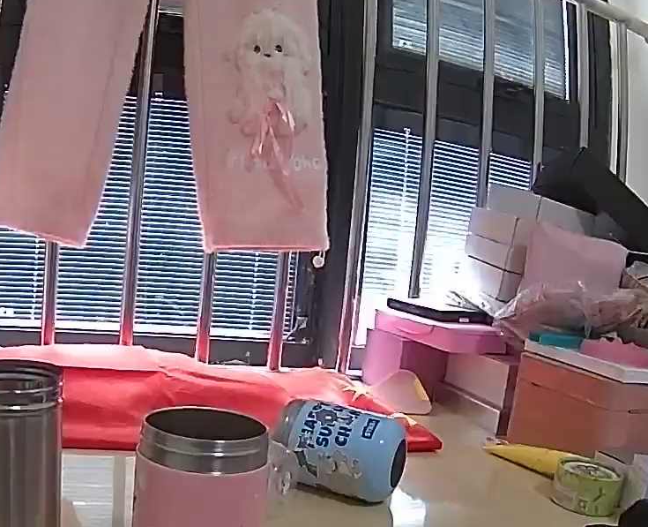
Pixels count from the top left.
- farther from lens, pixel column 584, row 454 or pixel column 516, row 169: pixel column 516, row 169
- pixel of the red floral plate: not visible
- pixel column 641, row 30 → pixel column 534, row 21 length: 32.8 centimetres
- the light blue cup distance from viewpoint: 57.3 centimetres
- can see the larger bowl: no
